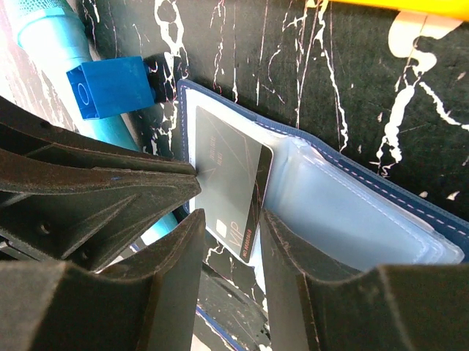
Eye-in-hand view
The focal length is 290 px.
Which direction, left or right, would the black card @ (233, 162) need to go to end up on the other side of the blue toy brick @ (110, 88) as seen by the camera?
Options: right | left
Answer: left
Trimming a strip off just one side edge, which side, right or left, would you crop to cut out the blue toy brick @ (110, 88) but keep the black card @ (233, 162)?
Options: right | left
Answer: left
